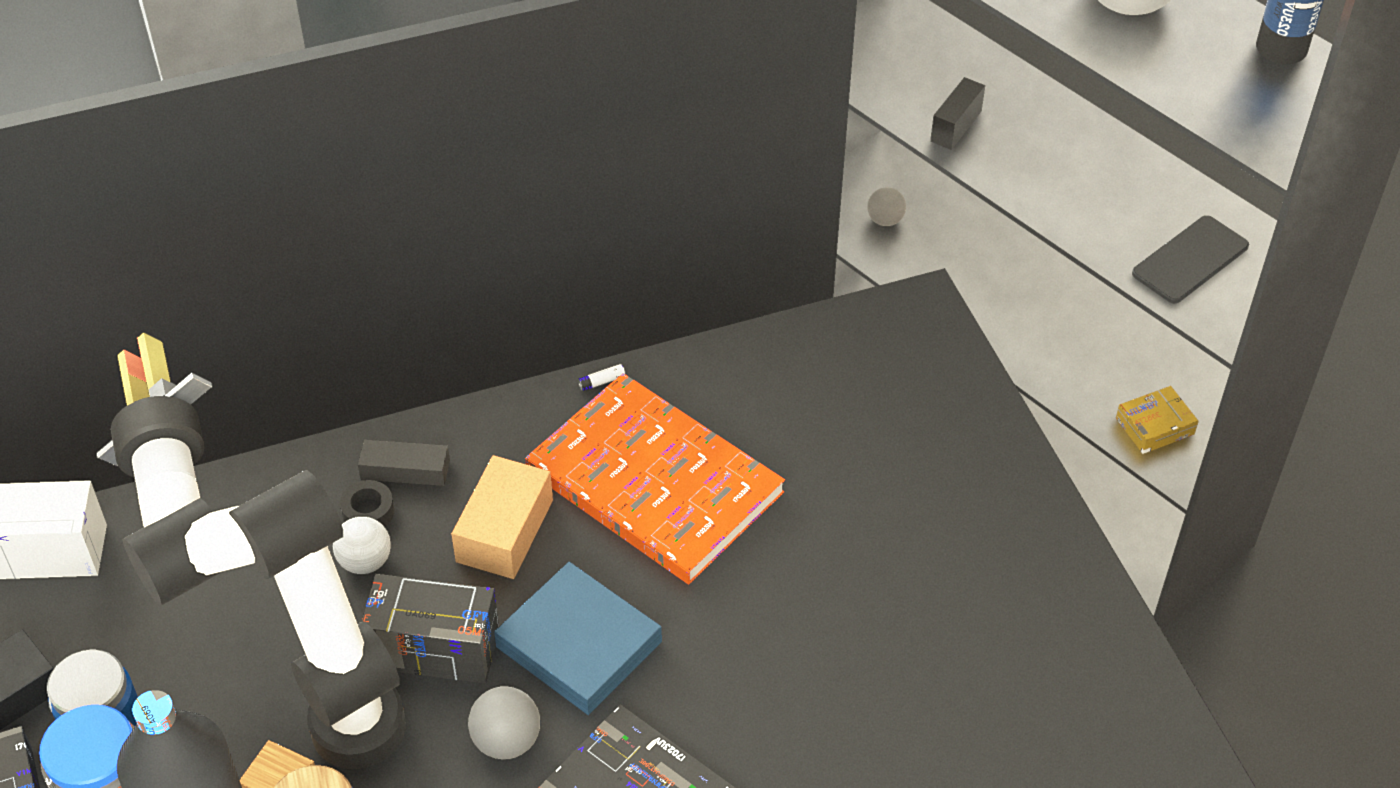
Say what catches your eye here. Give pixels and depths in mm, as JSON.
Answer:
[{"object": "box", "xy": [502, 517], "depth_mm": 2010}]

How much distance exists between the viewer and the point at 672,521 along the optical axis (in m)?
2.043

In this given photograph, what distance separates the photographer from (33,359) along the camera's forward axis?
2.353 m

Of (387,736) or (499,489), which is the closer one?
(387,736)

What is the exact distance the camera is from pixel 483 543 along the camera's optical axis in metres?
1.991

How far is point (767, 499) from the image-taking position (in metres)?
2.074

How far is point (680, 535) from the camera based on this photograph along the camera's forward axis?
2032mm

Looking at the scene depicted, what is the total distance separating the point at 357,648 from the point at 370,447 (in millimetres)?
342

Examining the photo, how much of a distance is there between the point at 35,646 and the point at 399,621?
13.78 inches

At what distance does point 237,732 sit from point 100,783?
0.199 m

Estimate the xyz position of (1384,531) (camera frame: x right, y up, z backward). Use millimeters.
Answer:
(1012, -203, -2991)

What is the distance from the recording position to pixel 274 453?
83.65 inches

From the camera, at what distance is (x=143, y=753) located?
5.193 ft

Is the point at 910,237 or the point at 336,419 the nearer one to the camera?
the point at 336,419

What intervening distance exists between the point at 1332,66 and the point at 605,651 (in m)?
0.943

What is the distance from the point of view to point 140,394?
6.185ft

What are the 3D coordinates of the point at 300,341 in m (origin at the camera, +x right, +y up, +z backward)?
(-0.490, 0.064, -2.482)

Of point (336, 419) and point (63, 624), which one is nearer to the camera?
point (63, 624)
